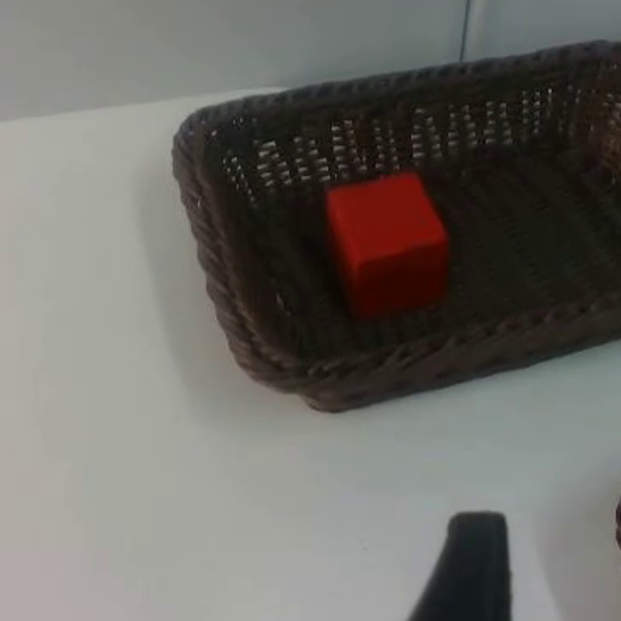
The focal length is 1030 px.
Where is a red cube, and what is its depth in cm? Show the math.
Pixel: (390, 241)
Edge pixels: (376, 180), (404, 309)
Apparent size = √((404 - 376)² + (309 - 180)²) = 132 px
Physical size ≈ 6.9 cm
Depth = focal length · physical size / apparent size = 1030 · 6.9 / 132 = 53.8 cm
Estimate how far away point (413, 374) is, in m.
0.475
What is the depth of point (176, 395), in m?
0.525
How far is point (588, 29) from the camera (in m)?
0.735
